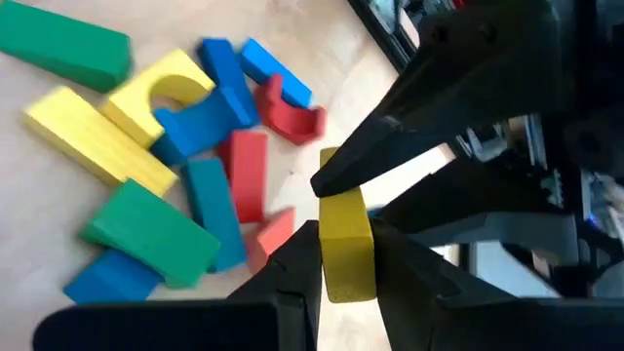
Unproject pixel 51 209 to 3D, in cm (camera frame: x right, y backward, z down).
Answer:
(-13.0, -15.4, 1.6)

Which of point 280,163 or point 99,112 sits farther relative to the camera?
point 280,163

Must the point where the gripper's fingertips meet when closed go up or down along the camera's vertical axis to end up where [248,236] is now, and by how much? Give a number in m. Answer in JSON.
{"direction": "down", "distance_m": 0.022}

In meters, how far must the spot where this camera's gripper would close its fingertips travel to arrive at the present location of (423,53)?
0.07

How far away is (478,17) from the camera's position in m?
0.09

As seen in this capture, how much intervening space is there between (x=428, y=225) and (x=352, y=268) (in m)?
0.05

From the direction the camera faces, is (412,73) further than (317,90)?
No

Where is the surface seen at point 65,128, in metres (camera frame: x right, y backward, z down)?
(-0.123, -0.154, -0.024)

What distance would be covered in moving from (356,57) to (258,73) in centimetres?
19.9

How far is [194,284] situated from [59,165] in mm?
92

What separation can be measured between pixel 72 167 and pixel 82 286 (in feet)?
0.20

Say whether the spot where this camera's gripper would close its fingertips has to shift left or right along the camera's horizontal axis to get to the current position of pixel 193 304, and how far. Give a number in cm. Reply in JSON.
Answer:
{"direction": "left", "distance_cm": 2.4}

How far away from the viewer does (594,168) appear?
110 mm

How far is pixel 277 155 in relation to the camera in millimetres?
269

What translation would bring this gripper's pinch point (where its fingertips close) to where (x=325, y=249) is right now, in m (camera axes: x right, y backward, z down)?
(-0.008, 0.021, 0.002)

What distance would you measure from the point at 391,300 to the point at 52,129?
171 millimetres

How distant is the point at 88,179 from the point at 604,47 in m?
0.22

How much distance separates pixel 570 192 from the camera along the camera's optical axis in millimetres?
122

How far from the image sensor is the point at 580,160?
0.11m

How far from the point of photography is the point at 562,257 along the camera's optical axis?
0.12 m

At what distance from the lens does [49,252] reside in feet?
0.49

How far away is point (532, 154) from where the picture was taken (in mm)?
124

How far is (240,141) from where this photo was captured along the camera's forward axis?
0.22 m

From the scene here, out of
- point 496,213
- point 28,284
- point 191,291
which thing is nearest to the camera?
point 496,213

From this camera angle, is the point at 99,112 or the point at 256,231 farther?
the point at 256,231

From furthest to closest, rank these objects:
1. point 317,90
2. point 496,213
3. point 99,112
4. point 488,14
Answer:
point 317,90, point 99,112, point 496,213, point 488,14

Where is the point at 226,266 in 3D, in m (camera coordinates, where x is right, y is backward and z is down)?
(-0.055, -0.196, 0.056)
